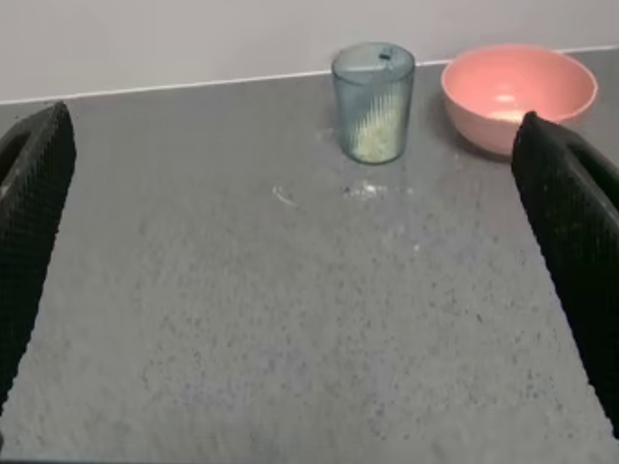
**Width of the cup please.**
Roughly 74 millimeters

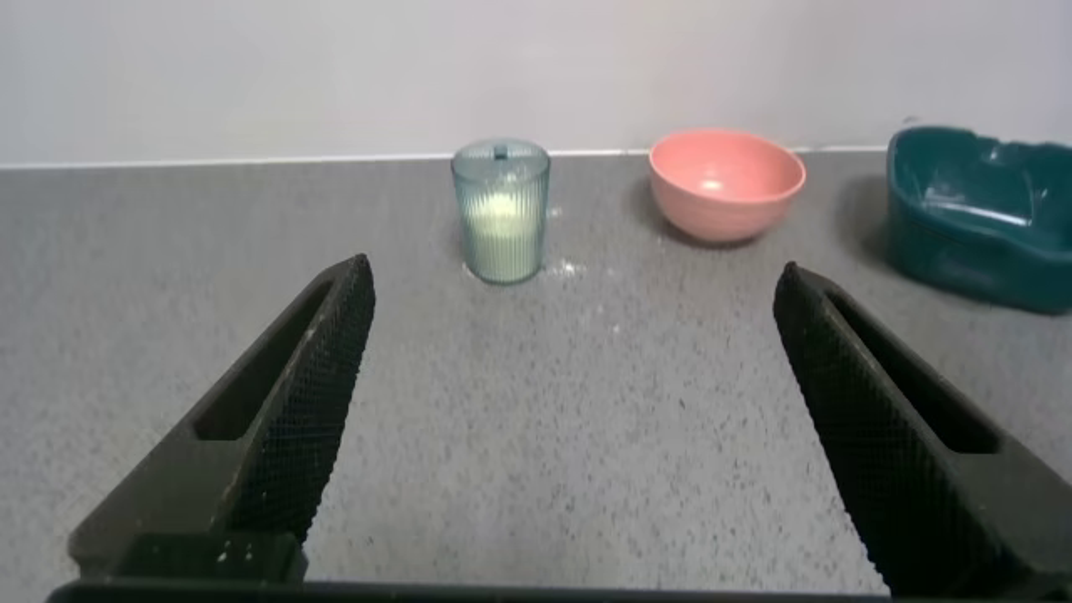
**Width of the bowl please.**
Roughly 137 millimeters

